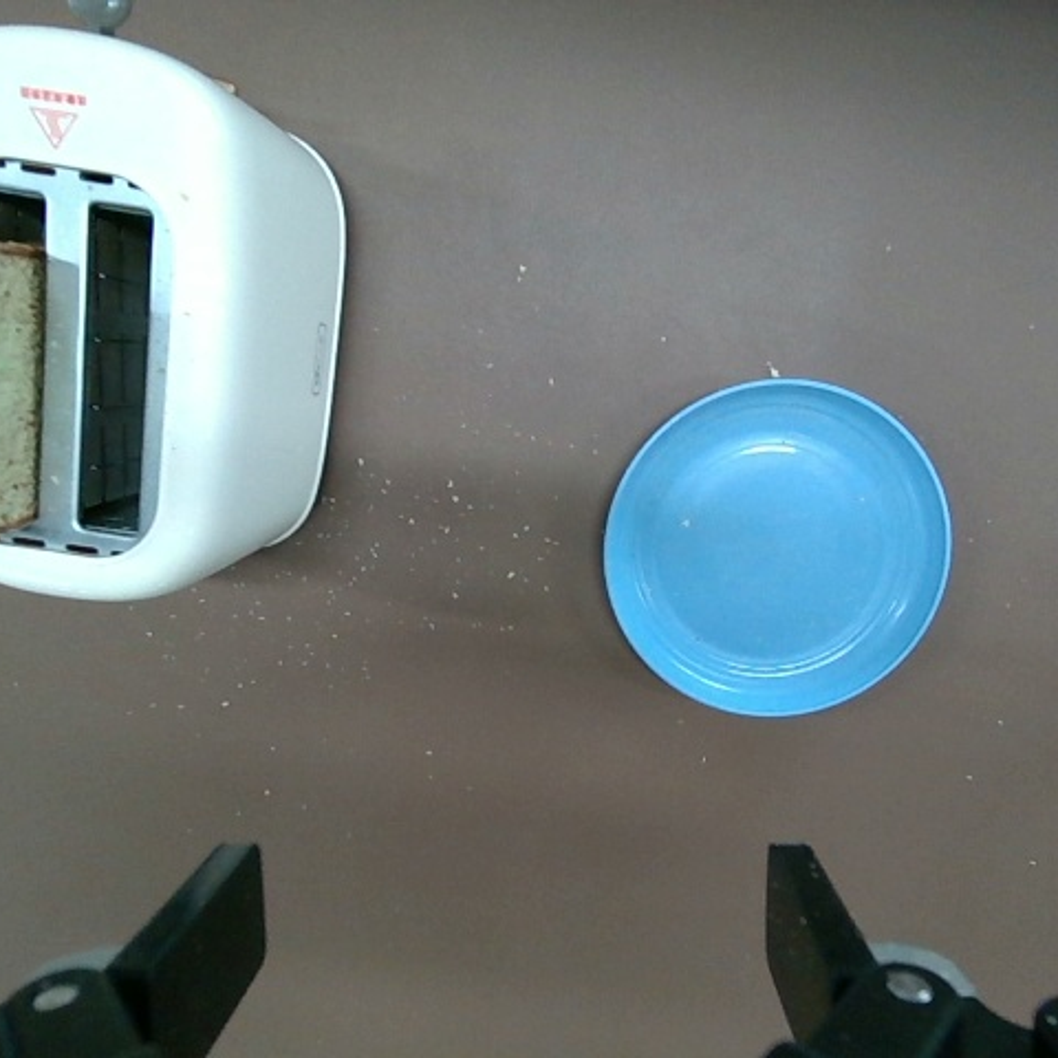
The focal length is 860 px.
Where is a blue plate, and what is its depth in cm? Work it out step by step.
Pixel: (776, 541)
Endpoints: (655, 671), (900, 426)
Apparent size = √((900 - 655)² + (671 - 426)²) = 346 px
Real size ≈ 19.7 cm
Distance from the camera = focal length · real size / apparent size = 860 · 19.7 / 346 = 49.0 cm
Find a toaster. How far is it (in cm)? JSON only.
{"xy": [184, 219], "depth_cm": 32.1}
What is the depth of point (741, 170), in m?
0.469
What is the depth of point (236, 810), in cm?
54.9
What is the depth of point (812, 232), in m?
0.476
